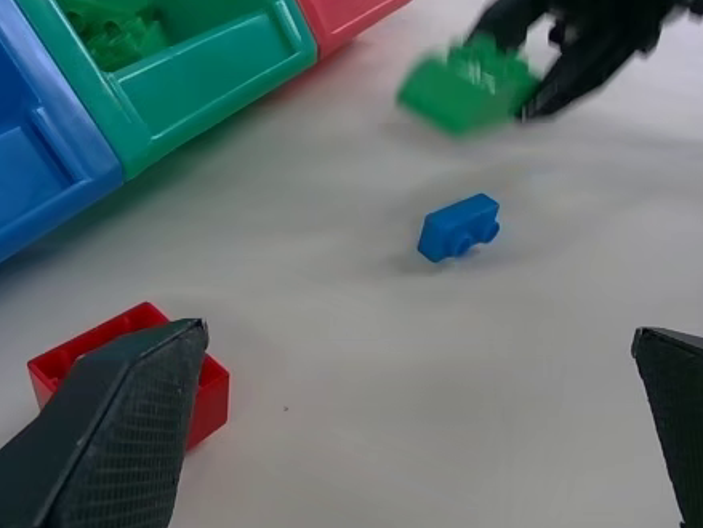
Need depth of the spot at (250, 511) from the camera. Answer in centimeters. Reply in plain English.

Somewhere near 14.2 centimeters.

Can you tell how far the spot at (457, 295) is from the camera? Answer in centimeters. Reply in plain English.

21.3 centimeters.

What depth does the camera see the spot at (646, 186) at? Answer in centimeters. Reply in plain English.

Roughly 28.6 centimeters.

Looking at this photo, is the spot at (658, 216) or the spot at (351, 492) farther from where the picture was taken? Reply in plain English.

It would be the spot at (658, 216).

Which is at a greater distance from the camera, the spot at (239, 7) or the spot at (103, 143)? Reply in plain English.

It would be the spot at (239, 7).

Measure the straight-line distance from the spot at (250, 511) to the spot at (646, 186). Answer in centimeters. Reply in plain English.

I'd say 23.3 centimeters.

